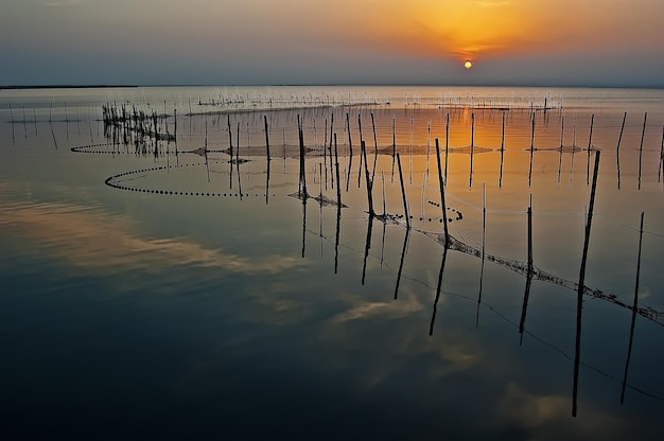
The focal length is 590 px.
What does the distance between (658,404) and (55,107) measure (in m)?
61.3

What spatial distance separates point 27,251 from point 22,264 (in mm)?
694

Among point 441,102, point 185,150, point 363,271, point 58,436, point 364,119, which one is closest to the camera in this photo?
point 58,436

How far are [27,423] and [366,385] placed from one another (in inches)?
111

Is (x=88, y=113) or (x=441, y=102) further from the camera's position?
(x=441, y=102)

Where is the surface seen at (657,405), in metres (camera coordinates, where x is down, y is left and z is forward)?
(1.56, -2.74, 4.99)

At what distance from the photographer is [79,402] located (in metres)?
5.04

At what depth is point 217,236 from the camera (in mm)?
10438

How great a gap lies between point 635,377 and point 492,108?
55813 millimetres

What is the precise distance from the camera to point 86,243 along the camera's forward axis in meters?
9.76

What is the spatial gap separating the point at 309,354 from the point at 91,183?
12.0 metres

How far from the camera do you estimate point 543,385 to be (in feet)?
17.7

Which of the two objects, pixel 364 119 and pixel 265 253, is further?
pixel 364 119

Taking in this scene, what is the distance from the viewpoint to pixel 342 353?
593 cm

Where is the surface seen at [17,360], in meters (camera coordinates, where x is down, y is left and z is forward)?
(1.36, 3.03, 5.70)

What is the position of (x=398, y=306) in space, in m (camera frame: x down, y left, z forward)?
(1.06, -0.81, 7.22)

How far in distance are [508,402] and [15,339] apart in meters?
4.93

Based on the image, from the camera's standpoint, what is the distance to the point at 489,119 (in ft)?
145

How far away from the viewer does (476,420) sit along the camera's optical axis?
15.9 ft

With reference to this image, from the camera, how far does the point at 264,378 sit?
215 inches

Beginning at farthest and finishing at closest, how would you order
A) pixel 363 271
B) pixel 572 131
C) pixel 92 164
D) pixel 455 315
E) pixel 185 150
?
pixel 572 131 > pixel 185 150 > pixel 92 164 > pixel 363 271 > pixel 455 315

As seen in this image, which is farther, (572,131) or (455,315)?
(572,131)

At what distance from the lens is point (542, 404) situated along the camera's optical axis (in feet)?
16.6
